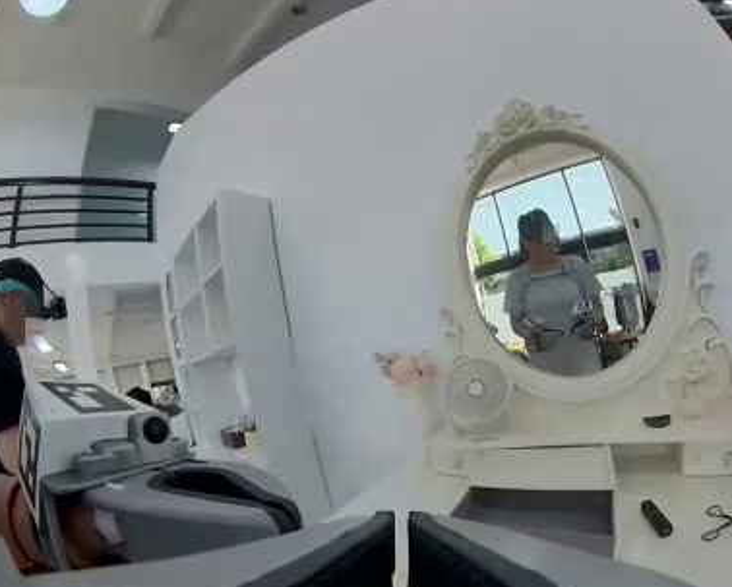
### Work out how far the spot at (x=636, y=349) is from the camera's viewpoint. [centimetres]
47.1 centimeters

### How far is it from the spot at (x=330, y=330) over to the spot at (x=636, y=349)? [centimetres]
96.2 centimeters

### What depth would a depth sensor at the camera report for the spot at (x=305, y=227)? [centimetres]
122.9 centimeters

### please estimate depth for the spot at (x=583, y=481)
[centimetres]
31.1 centimeters

### how far apart the spot at (x=305, y=227) and the spot at (x=583, y=481)
[centimetres]
121.9 centimeters

### How far does the spot at (x=450, y=132) lie from the point of view of this shot? [centimetres]
78.7 centimeters

### Estimate the camera's range to the spot at (x=423, y=411). [centimetres]
71.6 centimeters

